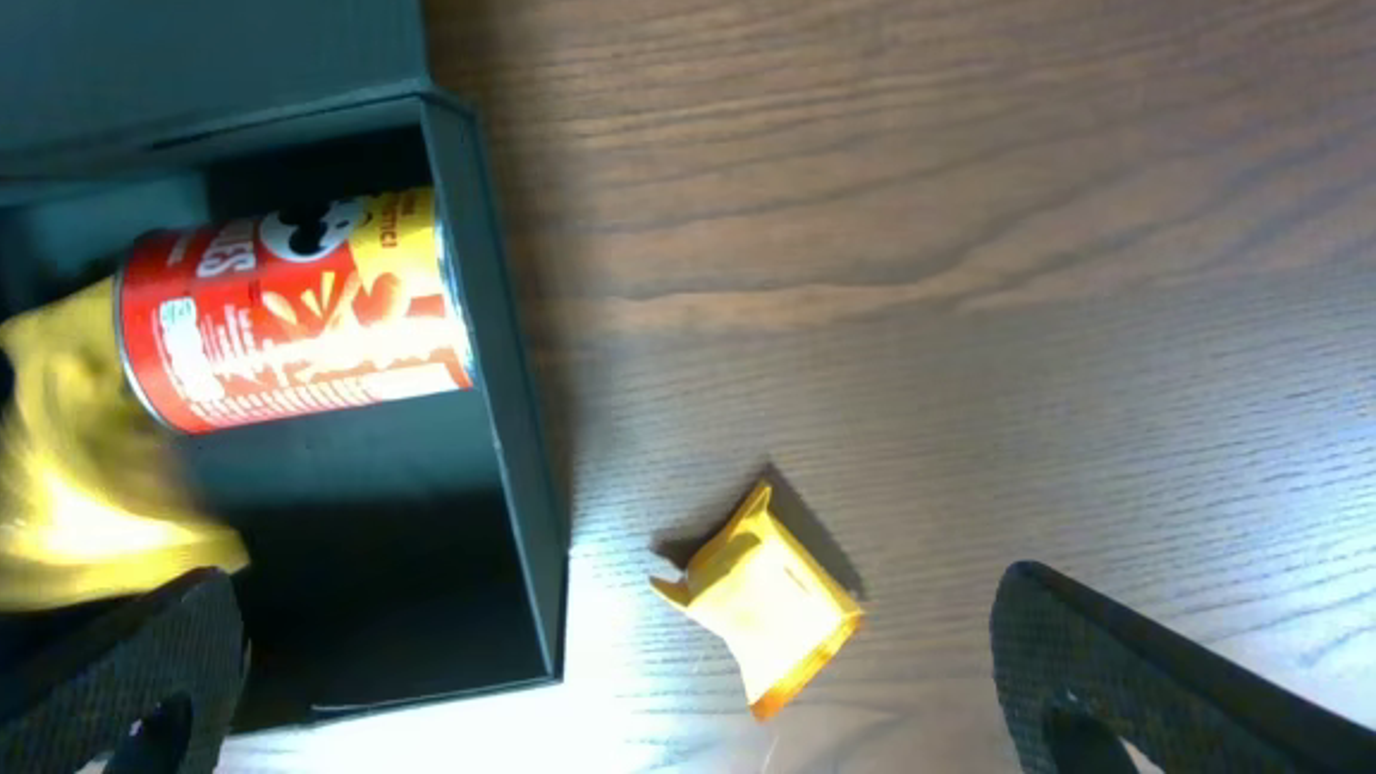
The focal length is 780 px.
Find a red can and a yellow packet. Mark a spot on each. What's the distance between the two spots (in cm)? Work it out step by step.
Red can: pixel (290, 318), depth ≈ 22.3 cm
Yellow packet: pixel (758, 593), depth ≈ 29.4 cm
Offset in the image plane ≈ 18.1 cm
Depth offset = 29.4 - 22.3 = 7.1 cm
Total distance = sqrt(offset in the image plane^2 + depth offset^2) = sqrt(18.1^2 + 7.1^2) = 19.4 cm
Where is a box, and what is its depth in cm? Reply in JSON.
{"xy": [130, 72], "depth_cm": 20.8}
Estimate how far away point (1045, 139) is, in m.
0.287
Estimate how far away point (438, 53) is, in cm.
27.5
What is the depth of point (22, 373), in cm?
26.1
